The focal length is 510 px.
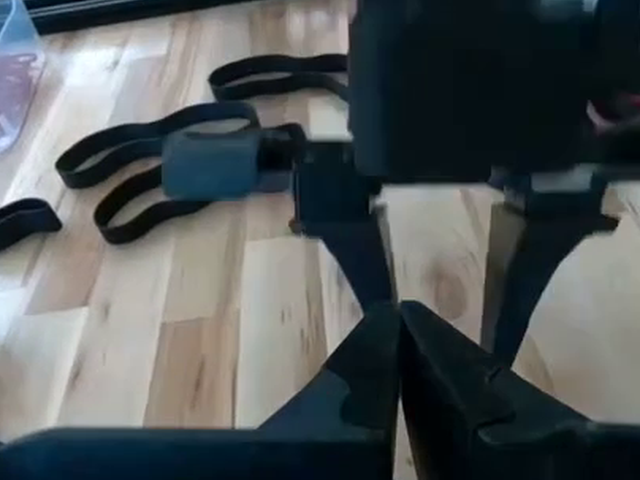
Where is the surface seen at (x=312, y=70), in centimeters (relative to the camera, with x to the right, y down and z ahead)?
(-0.5, -13.8, 41.9)

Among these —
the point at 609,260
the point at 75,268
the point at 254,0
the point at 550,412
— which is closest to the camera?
the point at 550,412

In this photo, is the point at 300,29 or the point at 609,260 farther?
the point at 300,29

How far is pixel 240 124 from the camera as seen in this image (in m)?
0.388

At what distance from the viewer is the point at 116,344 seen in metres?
0.276

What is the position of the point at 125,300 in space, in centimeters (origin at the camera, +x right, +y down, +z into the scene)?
(-10.8, 3.4, 29.5)

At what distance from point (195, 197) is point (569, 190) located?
11.6 cm

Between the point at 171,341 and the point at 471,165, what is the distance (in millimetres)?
204

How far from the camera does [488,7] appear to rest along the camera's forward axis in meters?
0.100

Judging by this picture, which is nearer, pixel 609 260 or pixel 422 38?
pixel 422 38

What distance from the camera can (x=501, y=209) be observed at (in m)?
0.179

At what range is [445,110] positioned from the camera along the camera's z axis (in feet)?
0.356

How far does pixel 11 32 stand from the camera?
45.1 centimetres

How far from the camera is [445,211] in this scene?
299 mm

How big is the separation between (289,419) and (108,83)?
475 millimetres

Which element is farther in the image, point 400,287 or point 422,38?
point 400,287

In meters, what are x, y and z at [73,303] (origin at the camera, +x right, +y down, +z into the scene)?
(-0.139, 0.036, 0.299)

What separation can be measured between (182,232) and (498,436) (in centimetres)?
29.0

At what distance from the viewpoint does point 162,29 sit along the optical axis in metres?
0.528

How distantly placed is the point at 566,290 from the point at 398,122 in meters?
0.181

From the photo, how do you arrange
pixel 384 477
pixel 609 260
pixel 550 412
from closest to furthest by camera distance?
pixel 384 477 < pixel 550 412 < pixel 609 260

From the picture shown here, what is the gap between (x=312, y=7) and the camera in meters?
0.511

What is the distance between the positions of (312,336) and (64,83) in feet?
1.225
